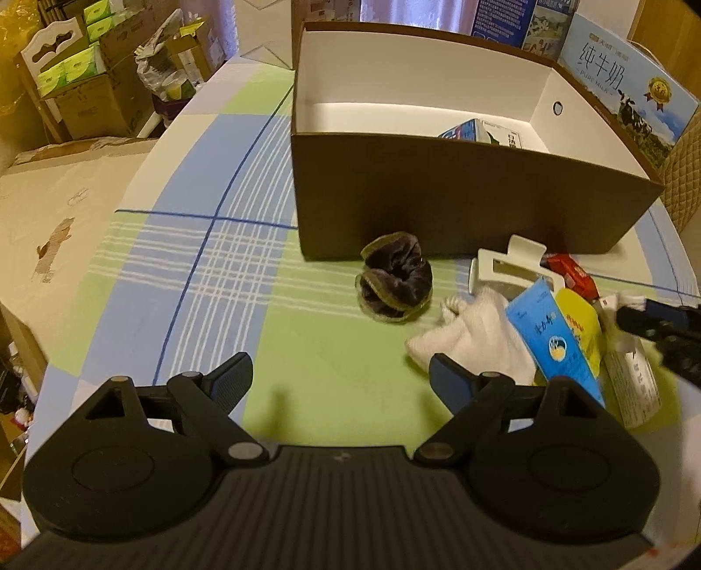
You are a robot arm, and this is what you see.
From the surface at (77, 324) to the surface at (419, 234) it is 12 inches.
Judging by eye, the surface at (419, 234) is 10 inches from the camera.
The distance between the lens and the surface at (460, 197) is 8 inches.
Along the camera's viewing axis, the surface at (313, 73) is 14 inches out.
The real-world distance between the surface at (313, 73) and the surface at (500, 239) is approximately 12 inches.
The distance from the surface at (460, 197) to the surface at (286, 177) is 7 inches.
